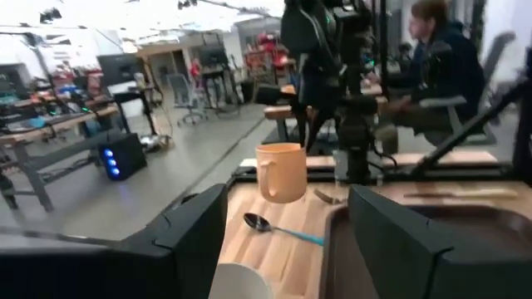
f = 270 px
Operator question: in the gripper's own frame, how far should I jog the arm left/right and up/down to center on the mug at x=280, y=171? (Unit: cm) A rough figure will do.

right 1 / down 12

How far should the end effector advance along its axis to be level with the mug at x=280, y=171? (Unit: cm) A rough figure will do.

29

